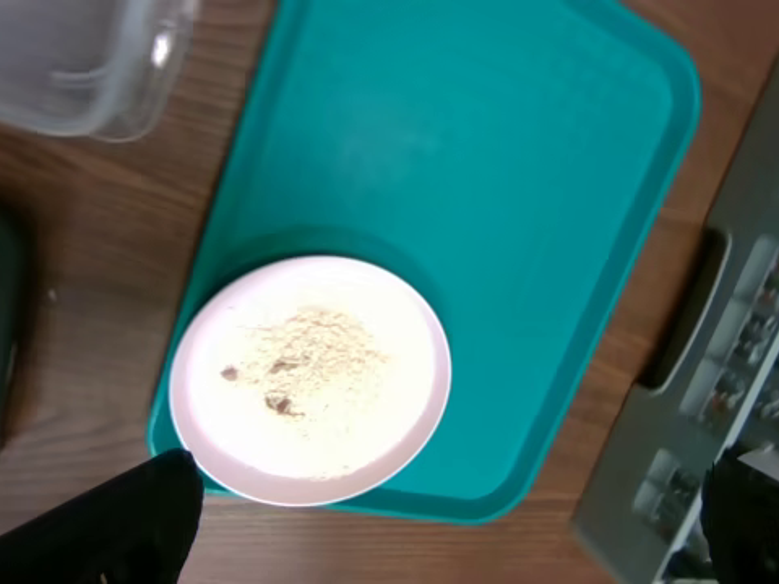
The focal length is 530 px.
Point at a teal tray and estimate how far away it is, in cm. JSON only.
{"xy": [464, 132], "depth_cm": 36.4}
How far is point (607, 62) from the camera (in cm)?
38.5
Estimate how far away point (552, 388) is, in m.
0.451
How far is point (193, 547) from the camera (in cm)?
38.6
